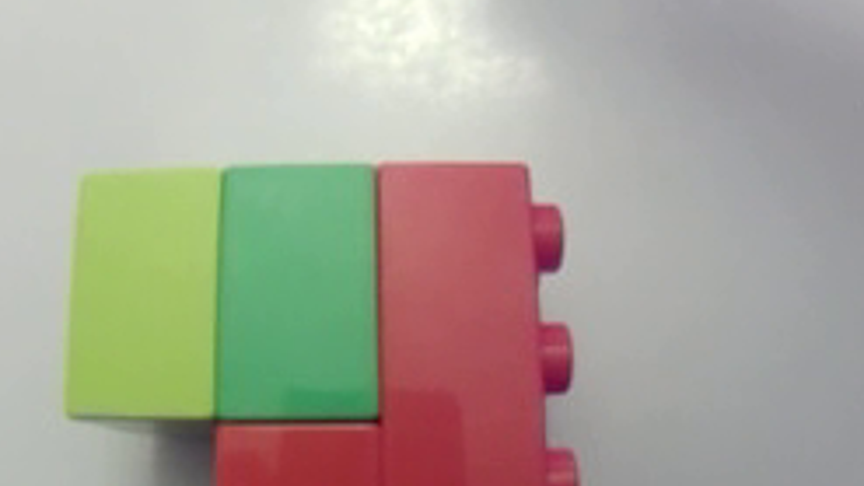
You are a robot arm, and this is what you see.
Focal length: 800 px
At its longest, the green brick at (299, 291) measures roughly 0.03 m.
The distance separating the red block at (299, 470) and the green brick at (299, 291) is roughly 0.02 m.
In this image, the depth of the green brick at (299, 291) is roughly 0.09 m.
